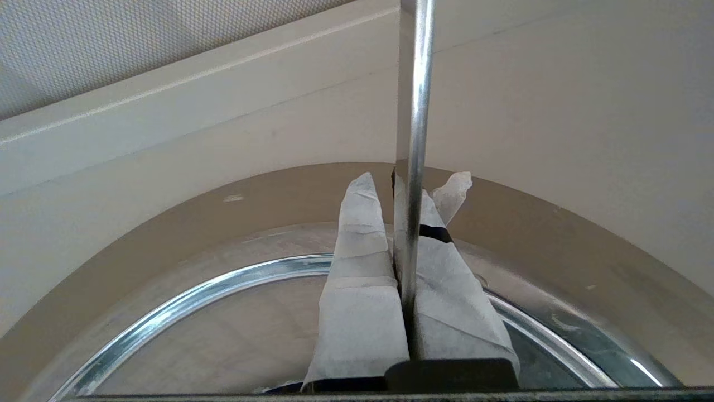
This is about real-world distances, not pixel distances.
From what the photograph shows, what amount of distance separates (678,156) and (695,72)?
0.150 feet

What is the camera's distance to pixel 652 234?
0.417 ft

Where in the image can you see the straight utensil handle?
(422, 84)

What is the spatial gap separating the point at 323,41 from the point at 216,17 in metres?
0.050

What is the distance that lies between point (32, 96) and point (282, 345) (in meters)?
0.169

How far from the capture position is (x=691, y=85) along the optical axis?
0.151 metres

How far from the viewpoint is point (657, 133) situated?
0.472ft

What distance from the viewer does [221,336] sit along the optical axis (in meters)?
0.133

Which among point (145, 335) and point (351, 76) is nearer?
point (145, 335)

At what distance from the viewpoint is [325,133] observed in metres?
0.166

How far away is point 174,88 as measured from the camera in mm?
159

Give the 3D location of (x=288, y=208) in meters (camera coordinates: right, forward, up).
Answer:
(-0.029, 0.149, -0.002)

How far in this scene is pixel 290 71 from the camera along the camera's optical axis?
6.60 inches

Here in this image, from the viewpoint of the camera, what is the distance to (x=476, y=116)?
6.27 inches

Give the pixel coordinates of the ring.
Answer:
[286, 269]

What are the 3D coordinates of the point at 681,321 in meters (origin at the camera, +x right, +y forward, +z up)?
(0.101, 0.112, -0.037)

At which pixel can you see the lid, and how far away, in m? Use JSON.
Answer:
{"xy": [223, 334], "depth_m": 0.133}

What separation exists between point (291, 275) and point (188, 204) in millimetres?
58

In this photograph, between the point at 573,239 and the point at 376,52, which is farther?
the point at 376,52
